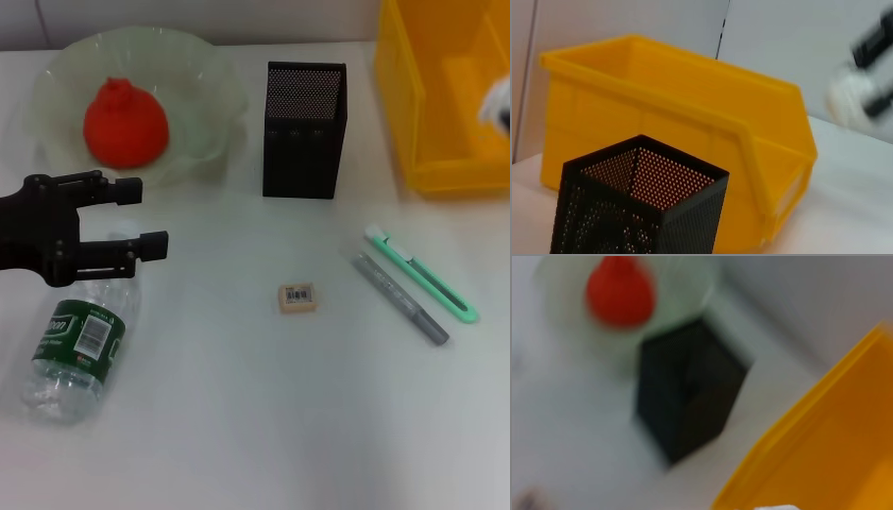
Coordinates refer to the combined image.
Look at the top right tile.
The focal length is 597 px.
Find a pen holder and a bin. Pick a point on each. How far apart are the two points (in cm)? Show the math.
Pen holder: at (633, 224), depth ≈ 31.8 cm
Bin: at (673, 115), depth ≈ 45.4 cm
Gap in the image plane ≈ 4.5 cm
Depth gap = 45.4 - 31.8 = 13.6 cm
Total distance = √(gap in the image plane² + depth gap²) = √(4.5² + 13.6²) = 14.3 cm
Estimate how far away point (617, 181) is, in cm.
38.9
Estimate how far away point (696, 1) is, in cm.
80.2
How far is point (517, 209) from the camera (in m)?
0.479
